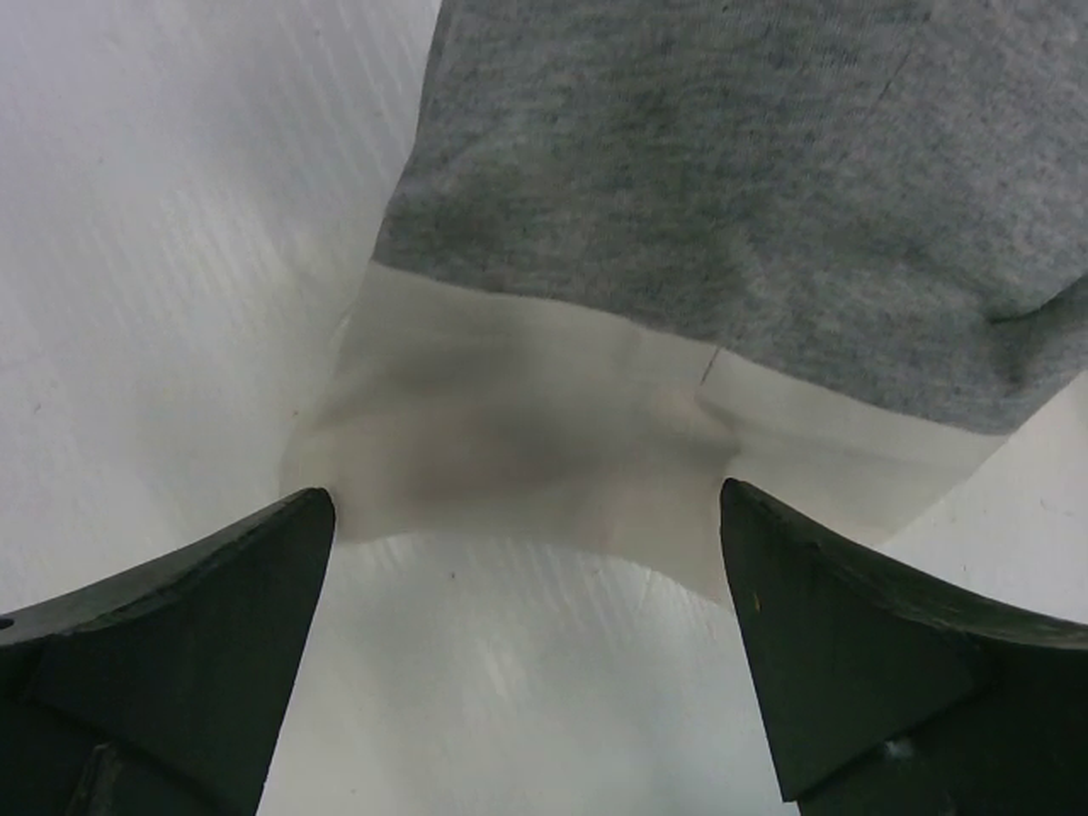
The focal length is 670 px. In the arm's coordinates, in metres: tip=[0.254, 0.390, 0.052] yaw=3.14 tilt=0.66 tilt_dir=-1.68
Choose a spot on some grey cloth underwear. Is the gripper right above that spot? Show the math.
Grey cloth underwear: pixel (833, 191)
Spot straight below the gripper: (522, 483)
Gap right in the picture ≈ 0.051 m
Gap up in the picture ≈ 0.061 m
Picture right, in the arm's axes = (cos(yaw), sin(yaw)) = (cos(3.14), sin(3.14)) = (-1.000, 0.002)
Picture up, in the arm's axes = (-sin(yaw), cos(yaw)) = (-0.002, -1.000)
Move = gap right * picture right + gap up * picture up = 0.051 * (-1.000, 0.002) + 0.061 * (-0.002, -1.000) = (-0.051, -0.061) m
Goal = tip + move = (0.254, 0.390) + (-0.051, -0.061) = (0.203, 0.329) m
Length of the move = sqrt((-0.051)^2 + (-0.061)^2) = 0.080 m
Lined up (within 0.02 m)? 0.080 >= 0.02, so no
